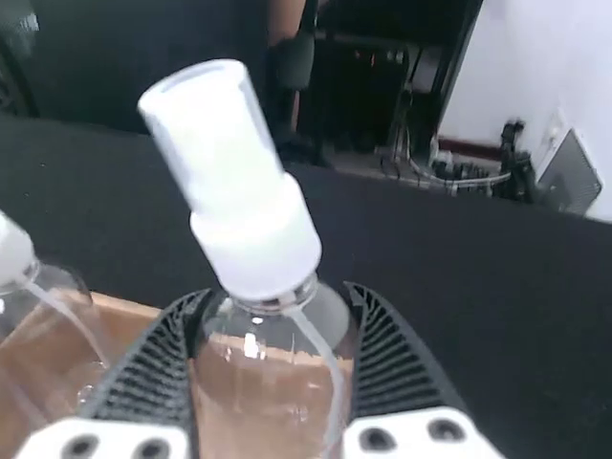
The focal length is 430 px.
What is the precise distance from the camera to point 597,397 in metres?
0.24

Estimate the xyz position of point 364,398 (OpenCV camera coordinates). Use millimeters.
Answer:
(13, 35, 90)

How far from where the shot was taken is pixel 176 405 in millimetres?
87

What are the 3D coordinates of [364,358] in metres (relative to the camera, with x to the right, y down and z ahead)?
(0.015, 0.030, 0.099)

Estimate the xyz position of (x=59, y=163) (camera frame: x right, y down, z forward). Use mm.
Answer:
(-193, -51, 352)

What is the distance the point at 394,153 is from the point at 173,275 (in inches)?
49.42

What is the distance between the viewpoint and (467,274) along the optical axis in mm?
292

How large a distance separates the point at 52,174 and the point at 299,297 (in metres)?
0.31

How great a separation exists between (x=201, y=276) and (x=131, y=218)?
0.08m

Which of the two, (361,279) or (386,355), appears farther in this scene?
(361,279)

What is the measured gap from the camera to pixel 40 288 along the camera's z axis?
0.15 metres

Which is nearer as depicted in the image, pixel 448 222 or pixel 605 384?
pixel 605 384

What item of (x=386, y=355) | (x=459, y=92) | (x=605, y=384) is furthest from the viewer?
(x=459, y=92)

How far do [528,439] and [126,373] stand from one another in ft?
0.70

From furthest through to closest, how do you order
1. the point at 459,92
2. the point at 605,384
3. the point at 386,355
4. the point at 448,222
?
the point at 459,92 > the point at 448,222 > the point at 605,384 > the point at 386,355

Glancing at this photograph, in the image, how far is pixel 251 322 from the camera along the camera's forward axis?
108 millimetres

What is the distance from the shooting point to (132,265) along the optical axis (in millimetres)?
286

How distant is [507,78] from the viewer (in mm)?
1285

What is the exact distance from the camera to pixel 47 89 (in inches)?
24.61

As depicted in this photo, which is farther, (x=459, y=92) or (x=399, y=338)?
(x=459, y=92)

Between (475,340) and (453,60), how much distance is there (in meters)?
1.23

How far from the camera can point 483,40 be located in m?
1.25

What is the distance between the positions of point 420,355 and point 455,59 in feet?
4.50
